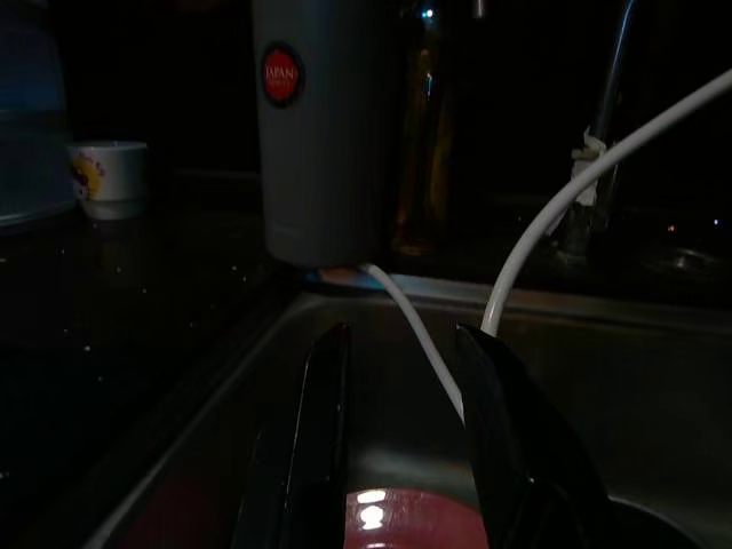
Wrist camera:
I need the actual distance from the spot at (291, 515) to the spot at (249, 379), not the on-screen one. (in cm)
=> ~28.9 centimeters.
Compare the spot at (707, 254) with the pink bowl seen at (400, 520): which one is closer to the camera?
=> The pink bowl seen at (400, 520).
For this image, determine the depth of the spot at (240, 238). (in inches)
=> ~19.5 inches.
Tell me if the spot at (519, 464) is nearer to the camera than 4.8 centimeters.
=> Nope.
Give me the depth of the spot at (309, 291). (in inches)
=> ~17.7 inches.
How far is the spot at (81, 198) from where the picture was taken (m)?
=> ~0.530 meters.
